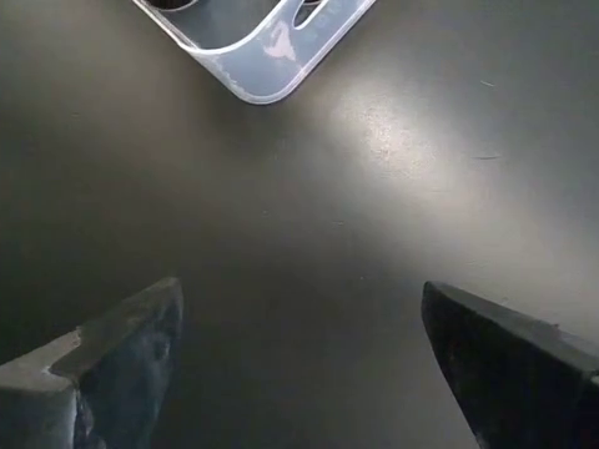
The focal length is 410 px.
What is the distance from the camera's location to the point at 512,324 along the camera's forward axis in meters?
0.081

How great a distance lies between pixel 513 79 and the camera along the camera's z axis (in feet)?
0.715

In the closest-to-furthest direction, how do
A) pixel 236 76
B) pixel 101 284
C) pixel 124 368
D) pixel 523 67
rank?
pixel 124 368
pixel 236 76
pixel 523 67
pixel 101 284

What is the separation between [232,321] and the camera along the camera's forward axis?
232 millimetres

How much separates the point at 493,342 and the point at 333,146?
16.4 centimetres

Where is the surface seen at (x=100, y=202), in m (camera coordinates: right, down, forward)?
(-0.128, -0.014, 0.249)

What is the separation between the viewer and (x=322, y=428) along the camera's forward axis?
0.221 m

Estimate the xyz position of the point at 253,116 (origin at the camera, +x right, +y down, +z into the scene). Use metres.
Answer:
(-0.027, -0.064, 0.238)

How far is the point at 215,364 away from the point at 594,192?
0.714 feet

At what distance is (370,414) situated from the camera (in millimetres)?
218

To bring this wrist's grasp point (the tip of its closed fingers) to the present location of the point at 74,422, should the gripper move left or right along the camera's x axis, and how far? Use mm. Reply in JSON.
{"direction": "left", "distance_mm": 34}

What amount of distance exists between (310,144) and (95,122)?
142 mm

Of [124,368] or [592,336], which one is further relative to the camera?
[592,336]

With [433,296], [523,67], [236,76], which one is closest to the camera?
[433,296]

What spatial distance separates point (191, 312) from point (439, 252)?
0.144 metres

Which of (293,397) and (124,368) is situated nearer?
(124,368)

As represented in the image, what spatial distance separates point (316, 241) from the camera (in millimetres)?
228

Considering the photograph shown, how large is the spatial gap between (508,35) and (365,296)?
0.511ft

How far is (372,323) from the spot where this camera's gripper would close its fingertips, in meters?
0.122

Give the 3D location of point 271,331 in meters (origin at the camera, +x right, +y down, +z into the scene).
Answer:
(-0.016, 0.060, 0.229)

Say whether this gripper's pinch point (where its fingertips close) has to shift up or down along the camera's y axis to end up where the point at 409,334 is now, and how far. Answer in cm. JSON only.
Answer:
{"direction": "down", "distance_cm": 3.9}

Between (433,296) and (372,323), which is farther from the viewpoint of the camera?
(372,323)

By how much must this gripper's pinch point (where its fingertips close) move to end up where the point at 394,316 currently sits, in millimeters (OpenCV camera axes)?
(49, 30, 110)

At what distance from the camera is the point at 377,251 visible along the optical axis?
0.223 m

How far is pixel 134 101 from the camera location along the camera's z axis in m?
0.250

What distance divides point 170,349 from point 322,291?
13.7 centimetres

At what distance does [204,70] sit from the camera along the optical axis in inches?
9.63
